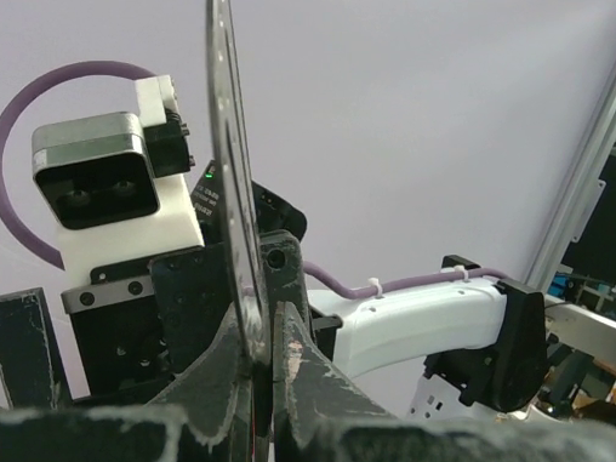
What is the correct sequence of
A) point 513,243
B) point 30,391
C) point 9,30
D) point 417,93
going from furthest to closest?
point 513,243, point 417,93, point 9,30, point 30,391

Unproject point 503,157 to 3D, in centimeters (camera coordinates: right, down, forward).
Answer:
(28.8, -10.9, 79.9)

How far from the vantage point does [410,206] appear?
0.786 meters

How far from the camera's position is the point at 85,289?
0.210 m

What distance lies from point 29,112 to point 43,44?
89 mm

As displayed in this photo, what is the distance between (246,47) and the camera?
705mm

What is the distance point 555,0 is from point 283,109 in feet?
1.373

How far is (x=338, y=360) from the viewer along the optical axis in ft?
1.190

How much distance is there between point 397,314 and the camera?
1.293ft

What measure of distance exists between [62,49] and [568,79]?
710mm

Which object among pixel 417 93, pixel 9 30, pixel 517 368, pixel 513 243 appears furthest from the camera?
pixel 513 243

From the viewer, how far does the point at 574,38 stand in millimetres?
785

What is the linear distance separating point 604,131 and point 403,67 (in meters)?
0.319

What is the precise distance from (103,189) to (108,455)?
0.610ft

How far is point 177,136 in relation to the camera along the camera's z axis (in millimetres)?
201

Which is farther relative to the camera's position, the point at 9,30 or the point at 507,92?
the point at 507,92

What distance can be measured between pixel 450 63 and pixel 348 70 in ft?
0.484

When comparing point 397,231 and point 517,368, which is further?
point 397,231

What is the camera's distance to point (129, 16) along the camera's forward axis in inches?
26.45

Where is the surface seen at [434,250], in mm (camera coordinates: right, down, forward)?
(190, 30, 808)

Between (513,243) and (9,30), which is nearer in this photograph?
(9,30)

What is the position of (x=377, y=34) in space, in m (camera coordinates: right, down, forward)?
(0.094, -0.269, 0.734)

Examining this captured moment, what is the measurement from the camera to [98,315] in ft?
0.697
